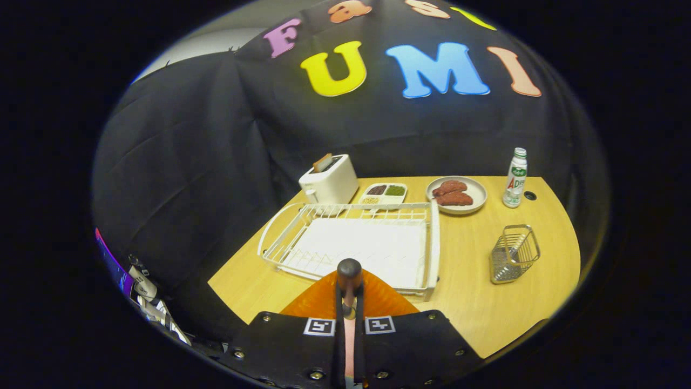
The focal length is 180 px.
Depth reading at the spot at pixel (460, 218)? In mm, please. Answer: The distance from the camera to the spot at pixel (460, 218) is 423 mm.
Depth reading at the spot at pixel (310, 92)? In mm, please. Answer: The distance from the camera to the spot at pixel (310, 92) is 657 mm.
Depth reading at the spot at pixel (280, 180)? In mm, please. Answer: The distance from the camera to the spot at pixel (280, 180) is 1044 mm.
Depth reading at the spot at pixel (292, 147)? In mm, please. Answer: The distance from the camera to the spot at pixel (292, 147) is 875 mm.
